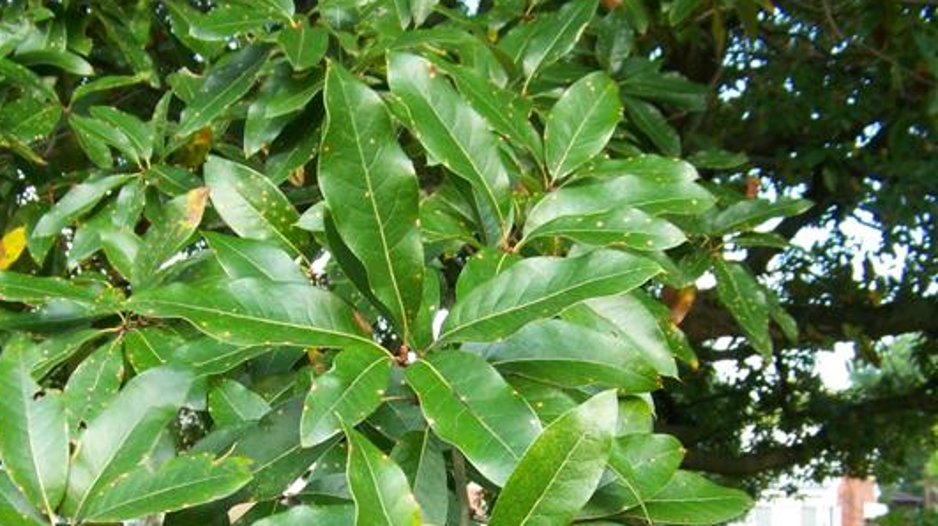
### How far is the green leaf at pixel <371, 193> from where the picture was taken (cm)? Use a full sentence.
In camera coordinates, the green leaf at pixel <371, 193> has a depth of 68.6 cm.

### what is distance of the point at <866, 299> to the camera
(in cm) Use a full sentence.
The distance from the camera to the point at <866, 299> is 85.7 cm.

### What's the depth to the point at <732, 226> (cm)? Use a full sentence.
Looking through the camera, the point at <732, 226> is about 72.4 cm away.

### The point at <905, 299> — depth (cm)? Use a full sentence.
The point at <905, 299> sits 85.3 cm from the camera.

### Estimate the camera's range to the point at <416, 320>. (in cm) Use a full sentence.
The point at <416, 320> appears at a camera distance of 68.8 cm.

